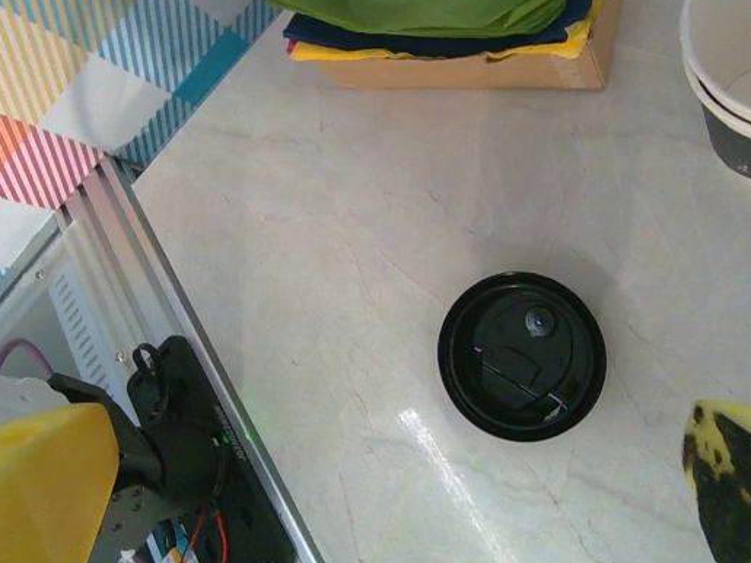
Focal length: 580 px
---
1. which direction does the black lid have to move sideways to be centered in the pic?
left
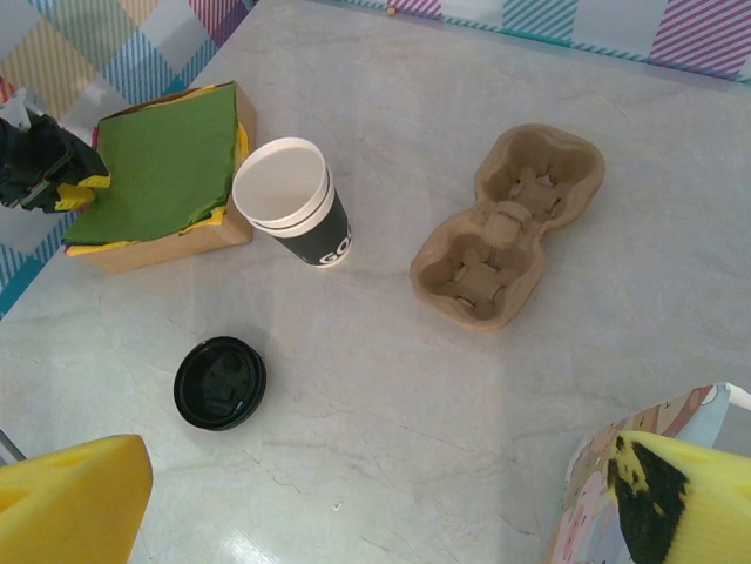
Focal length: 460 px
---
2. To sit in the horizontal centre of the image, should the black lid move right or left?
right
